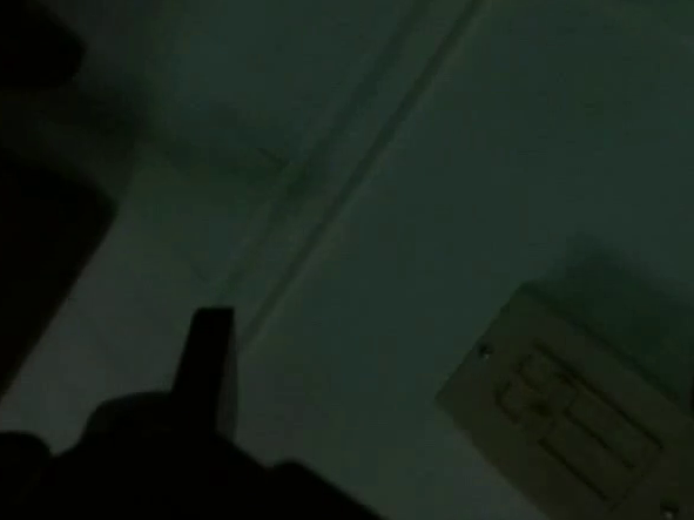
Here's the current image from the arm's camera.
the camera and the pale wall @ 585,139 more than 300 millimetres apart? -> Yep.
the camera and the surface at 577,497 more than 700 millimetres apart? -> Nope.
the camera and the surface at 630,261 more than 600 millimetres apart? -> Nope.
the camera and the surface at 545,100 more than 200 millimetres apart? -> Yep.
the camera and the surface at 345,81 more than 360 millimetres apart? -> Yep.
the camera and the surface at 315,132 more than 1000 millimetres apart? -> Nope.
